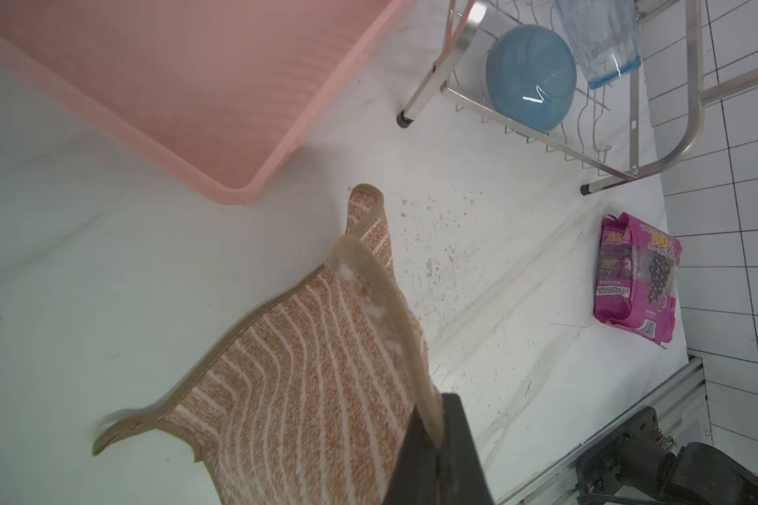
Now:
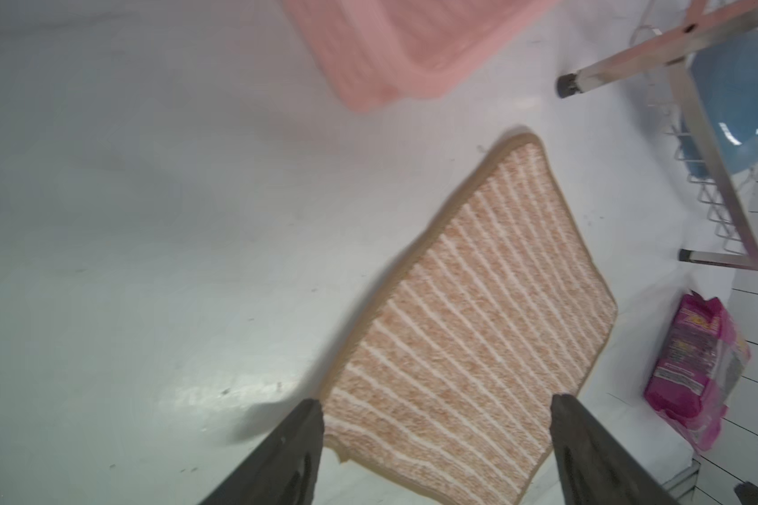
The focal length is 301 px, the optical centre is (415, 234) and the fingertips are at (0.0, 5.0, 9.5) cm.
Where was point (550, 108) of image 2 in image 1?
[398, 138]
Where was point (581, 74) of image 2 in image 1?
[406, 109]
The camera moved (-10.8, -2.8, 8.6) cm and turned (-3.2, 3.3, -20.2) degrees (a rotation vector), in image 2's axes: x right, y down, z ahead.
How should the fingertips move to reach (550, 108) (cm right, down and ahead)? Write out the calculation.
Same point in image 1: (398, 138)
Lens distortion: small
Without the rotation = (398, 138) rotated by (3.2, -3.3, 20.2) degrees = (418, 116)
Parallax in x = 418 − 550 = -132 px
Pixels from centre = 418 − 415 = 3 px
Depth = (focal length × move right − pixels from centre × move ahead) / parallax = (301 × (-10.8) − 3 × 8.6) / (-132) = (-3250.8 − 25.8) / (-132) = -3276.6 / (-132) = 24.8 cm
Right of the camera ≈ 11.1 cm
Down from the camera ≈ -9.8 cm
From the fingertips = (right, down, depth) − fingertips = (11.1, -9.8, 24.8) − (0.0, 5.0, 9.5) = (11.1, -14.8, 15.3) cm
Would closing now pinch that exact spot? no
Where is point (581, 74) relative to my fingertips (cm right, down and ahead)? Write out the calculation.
Same point in image 1: (406, 109)
Lens distortion: small
Without the rotation = (406, 109) rotated by (3.2, -3.3, 20.2) degrees = (436, 91)
Parallax in x = 436 − 581 = -145 px
Pixels from centre = 436 − 415 = 21 px
Depth = (focal length × move right − pixels from centre × move ahead) / parallax = (301 × (-10.8) − 21 × 8.6) / (-145) = (-3250.8 − 180.6) / (-145) = -3431.4 / (-145) = 23.7 cm
Right of the camera ≈ 13.1 cm
Down from the camera ≈ -11.8 cm
From the fingertips = (right, down, depth) − fingertips = (13.1, -11.8, 23.7) − (0.0, 5.0, 9.5) = (13.1, -16.8, 14.2) cm
Would closing now pinch that exact spot? no
